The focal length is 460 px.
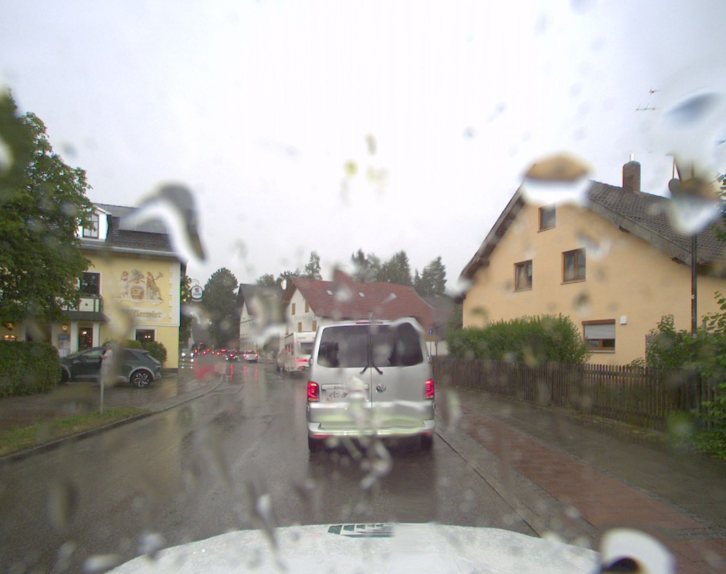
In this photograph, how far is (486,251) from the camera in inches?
854

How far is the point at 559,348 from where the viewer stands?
425 inches

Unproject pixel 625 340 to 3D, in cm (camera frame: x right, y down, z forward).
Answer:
(864, 181, 1524)

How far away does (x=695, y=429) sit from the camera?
6.13 metres

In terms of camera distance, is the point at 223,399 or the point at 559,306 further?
the point at 559,306

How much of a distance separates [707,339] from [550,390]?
15.5 ft

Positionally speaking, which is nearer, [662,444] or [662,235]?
[662,444]

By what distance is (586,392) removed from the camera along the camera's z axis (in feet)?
30.2

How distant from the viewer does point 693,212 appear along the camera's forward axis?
6627 millimetres

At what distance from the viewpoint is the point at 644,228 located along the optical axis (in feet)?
47.6

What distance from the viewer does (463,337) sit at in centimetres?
1651

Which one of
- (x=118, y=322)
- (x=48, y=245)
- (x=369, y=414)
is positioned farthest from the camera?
(x=118, y=322)

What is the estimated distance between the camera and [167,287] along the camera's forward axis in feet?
87.3

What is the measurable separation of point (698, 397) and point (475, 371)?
9.01 m

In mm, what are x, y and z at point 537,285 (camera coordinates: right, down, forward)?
(7061, 11, 18978)

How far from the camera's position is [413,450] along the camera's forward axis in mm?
6053

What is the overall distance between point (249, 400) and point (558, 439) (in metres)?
10.0

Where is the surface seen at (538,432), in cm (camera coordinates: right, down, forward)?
(295, 243, 758)

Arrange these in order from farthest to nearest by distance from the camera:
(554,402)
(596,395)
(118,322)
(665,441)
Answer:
1. (118,322)
2. (554,402)
3. (596,395)
4. (665,441)

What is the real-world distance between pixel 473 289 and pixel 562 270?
5.29m

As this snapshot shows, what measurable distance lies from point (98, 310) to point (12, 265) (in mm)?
13838

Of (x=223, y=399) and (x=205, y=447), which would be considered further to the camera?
(x=223, y=399)

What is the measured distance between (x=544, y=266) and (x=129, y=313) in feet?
70.3
